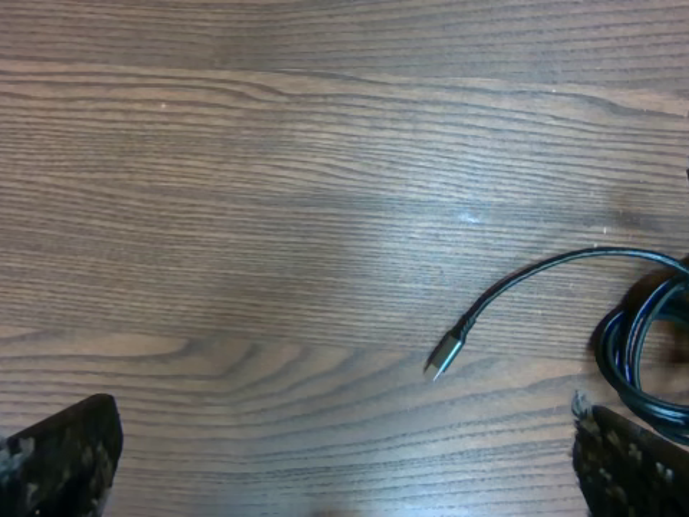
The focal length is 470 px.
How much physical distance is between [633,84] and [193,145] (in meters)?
0.264

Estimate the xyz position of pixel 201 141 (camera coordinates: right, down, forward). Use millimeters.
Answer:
(-85, -70, 280)

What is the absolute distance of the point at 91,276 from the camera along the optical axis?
0.933 feet

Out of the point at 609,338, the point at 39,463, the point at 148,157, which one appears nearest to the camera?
the point at 39,463

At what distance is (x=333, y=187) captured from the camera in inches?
10.92

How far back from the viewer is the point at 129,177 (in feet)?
0.927

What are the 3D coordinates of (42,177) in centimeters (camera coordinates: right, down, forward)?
(-18.3, -4.9, 28.5)

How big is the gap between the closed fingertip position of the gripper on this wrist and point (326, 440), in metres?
0.199

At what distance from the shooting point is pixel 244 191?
28.0cm

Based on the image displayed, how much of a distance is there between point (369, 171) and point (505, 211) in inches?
3.30

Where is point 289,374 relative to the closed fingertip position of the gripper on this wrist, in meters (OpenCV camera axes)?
(-0.034, 0.035, 0.185)

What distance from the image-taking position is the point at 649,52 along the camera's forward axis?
0.882 feet

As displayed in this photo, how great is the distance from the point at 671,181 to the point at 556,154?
70mm

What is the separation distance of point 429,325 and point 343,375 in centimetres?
5.9

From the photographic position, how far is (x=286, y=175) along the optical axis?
27.8 centimetres

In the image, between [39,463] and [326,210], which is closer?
[39,463]

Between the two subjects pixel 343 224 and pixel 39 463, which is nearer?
pixel 39 463

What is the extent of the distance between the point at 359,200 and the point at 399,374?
106mm

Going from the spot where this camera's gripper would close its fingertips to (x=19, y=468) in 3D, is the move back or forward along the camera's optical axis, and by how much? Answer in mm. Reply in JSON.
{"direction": "back", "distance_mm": 27}

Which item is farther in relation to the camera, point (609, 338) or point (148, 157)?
point (148, 157)

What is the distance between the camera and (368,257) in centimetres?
27.7

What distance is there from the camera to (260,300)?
28.0 cm

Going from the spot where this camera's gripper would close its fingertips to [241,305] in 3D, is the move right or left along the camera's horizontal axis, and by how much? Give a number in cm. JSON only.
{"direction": "left", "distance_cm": 6.2}

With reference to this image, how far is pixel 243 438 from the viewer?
28.1 centimetres

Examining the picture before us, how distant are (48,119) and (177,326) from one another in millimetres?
148

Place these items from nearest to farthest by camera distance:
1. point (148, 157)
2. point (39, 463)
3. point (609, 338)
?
point (39, 463)
point (609, 338)
point (148, 157)

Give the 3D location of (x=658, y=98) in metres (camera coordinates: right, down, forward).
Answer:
(0.185, -0.094, 0.269)
